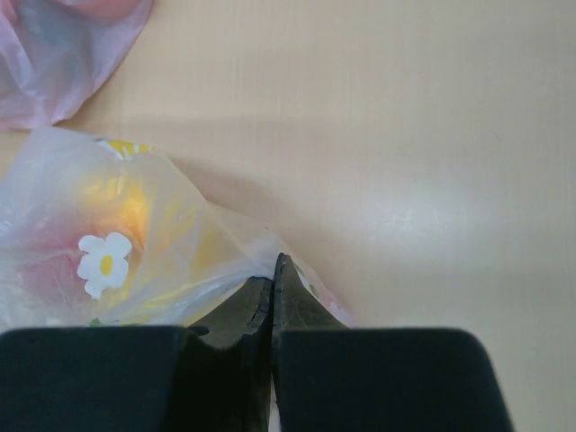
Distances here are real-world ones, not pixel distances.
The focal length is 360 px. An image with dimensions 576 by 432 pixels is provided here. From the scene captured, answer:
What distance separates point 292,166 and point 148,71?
17.4cm

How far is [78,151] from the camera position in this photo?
26.9 cm

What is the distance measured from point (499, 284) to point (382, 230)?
103 millimetres

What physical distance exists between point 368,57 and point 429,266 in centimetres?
19.3

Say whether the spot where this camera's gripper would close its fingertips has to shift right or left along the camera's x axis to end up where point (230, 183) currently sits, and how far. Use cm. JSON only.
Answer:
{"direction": "left", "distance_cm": 4.5}

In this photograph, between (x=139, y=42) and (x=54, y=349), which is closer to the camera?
(x=54, y=349)

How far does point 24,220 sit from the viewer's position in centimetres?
27.3

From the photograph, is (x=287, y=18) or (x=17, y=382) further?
(x=287, y=18)

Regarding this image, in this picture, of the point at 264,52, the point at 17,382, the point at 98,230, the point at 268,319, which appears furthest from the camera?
the point at 264,52

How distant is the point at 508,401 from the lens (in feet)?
0.915

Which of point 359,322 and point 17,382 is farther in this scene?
point 359,322

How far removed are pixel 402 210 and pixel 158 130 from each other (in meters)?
0.238

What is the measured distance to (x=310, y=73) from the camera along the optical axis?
0.330 m

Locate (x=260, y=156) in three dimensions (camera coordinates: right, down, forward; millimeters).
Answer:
(-23, -54, 329)

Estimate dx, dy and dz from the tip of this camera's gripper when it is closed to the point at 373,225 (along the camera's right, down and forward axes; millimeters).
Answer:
(81, -10, 159)

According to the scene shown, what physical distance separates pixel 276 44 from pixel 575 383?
1.246 ft

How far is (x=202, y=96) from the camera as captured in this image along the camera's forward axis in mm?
342

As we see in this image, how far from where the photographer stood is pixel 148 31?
1.173 feet

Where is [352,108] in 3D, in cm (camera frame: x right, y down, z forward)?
(5.9, -9.6, 32.1)

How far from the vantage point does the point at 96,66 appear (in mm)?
340

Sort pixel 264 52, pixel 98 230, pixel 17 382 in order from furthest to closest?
pixel 264 52 → pixel 98 230 → pixel 17 382

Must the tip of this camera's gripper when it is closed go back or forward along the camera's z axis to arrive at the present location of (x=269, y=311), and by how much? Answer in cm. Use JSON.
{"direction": "back", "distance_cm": 5.8}

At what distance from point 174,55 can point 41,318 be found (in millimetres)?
260

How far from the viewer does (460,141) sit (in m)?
0.305

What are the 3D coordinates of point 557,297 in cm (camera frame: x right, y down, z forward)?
(21.8, 6.6, 28.2)

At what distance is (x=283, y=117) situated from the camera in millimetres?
329

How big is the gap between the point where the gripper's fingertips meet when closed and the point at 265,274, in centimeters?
2.9
